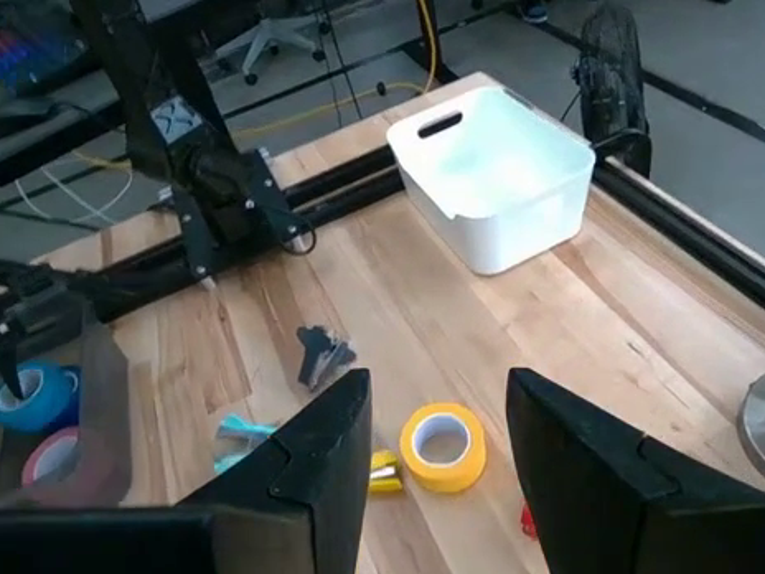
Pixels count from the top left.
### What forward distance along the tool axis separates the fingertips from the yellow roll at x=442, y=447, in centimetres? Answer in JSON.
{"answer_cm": 23.7}

